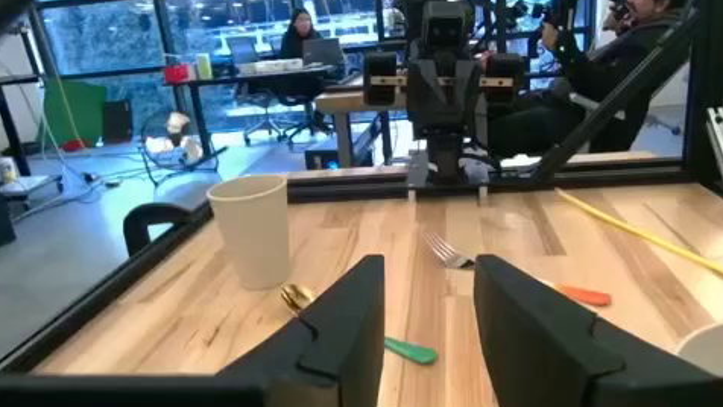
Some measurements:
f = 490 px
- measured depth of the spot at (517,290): 3.3 inches
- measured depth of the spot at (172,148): 155.7 inches
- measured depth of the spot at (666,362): 2.4 inches
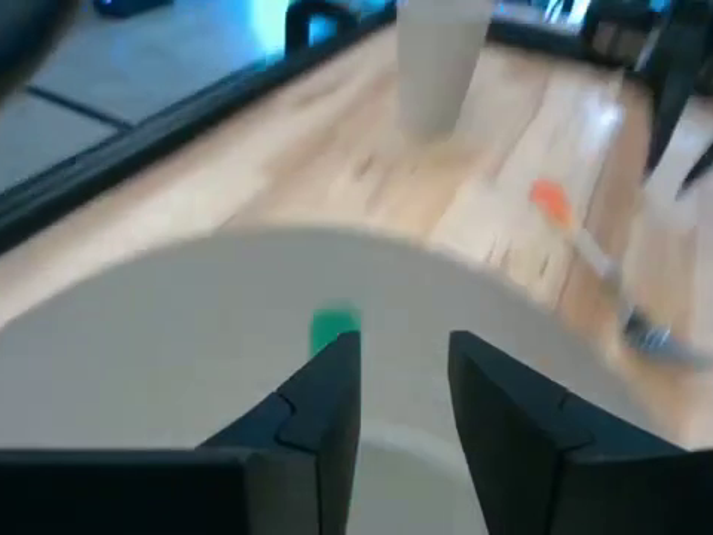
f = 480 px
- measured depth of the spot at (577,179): 16.2 inches
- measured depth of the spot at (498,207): 14.8 inches
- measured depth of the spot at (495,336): 11.0 inches
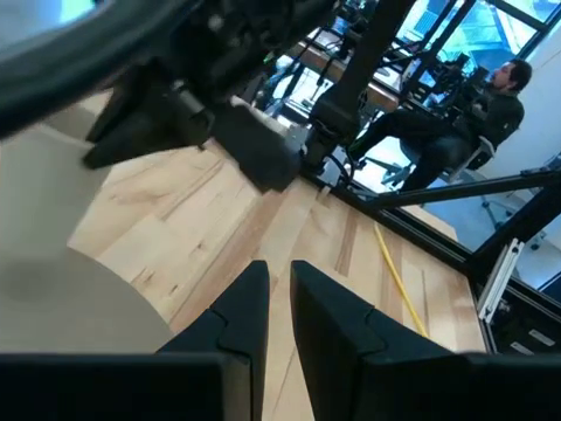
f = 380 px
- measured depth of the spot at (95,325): 12.1 inches
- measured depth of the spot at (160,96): 9.1 inches
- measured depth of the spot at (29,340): 10.7 inches
